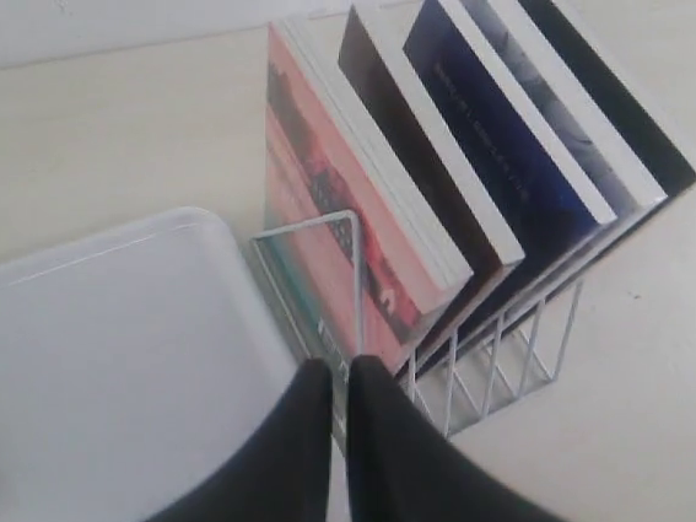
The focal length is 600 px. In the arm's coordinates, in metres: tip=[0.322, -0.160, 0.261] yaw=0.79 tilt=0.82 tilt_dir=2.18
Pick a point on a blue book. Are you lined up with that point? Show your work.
Blue book: pixel (540, 189)
Where the gripper would land if lowered vertically: (256, 515)
Gap right in the picture ≈ 0.109 m
Gap up in the picture ≈ 0.127 m
Picture right, in the arm's axes = (cos(yaw), sin(yaw)) = (cos(0.79), sin(0.79)) = (0.704, 0.710)
Picture up, in the arm's axes = (-sin(yaw), cos(yaw)) = (-0.710, 0.704)
Move = gap right × picture right + gap up × picture up = 0.109 × (0.704, 0.710) + 0.127 × (-0.710, 0.704) = (-0.013, 0.167) m
New position = tip + move = (0.322, -0.160) + (-0.013, 0.167) = (0.309, 0.007) m
Length of the move = √((-0.013)² + 0.167²) = 0.168 m
Lined up (within 0.02 m)? 0.168 ≥ 0.02, so no
